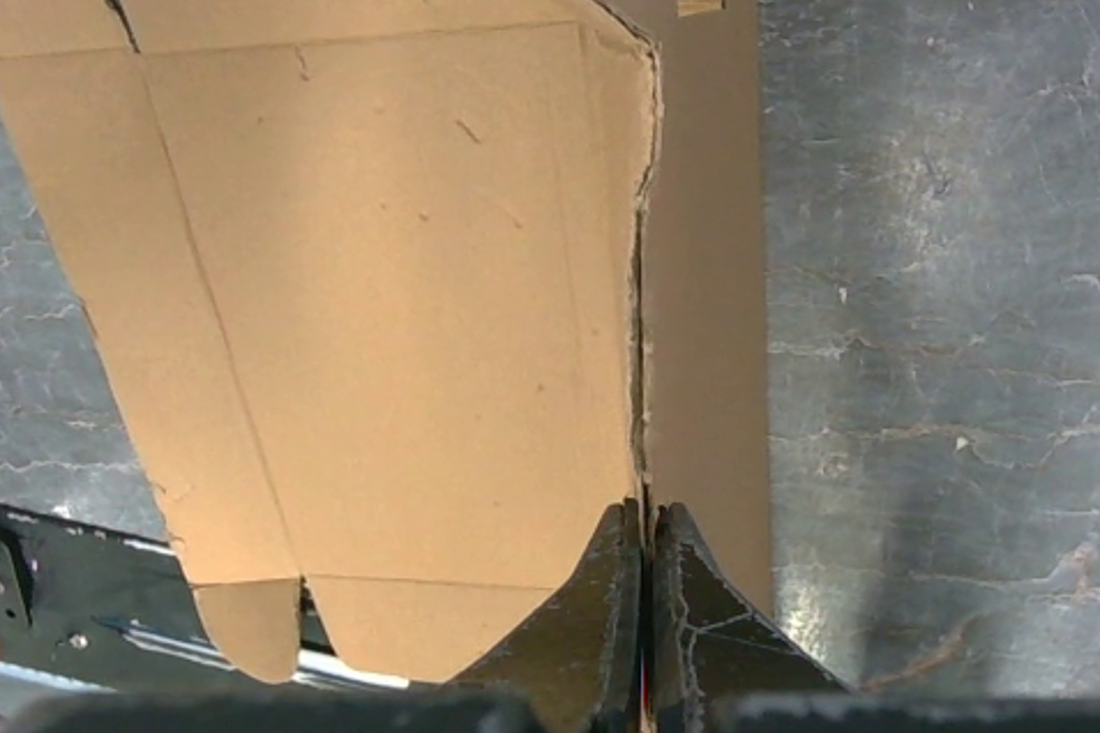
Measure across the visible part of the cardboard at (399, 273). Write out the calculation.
Real span ≈ 29.1 cm
Edge pixels: (72, 279), (759, 268)
Span in pixels = √((759 - 72)² + (279 - 268)²) = 687 px
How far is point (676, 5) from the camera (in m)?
0.30
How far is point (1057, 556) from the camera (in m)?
0.38
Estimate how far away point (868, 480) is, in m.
0.38
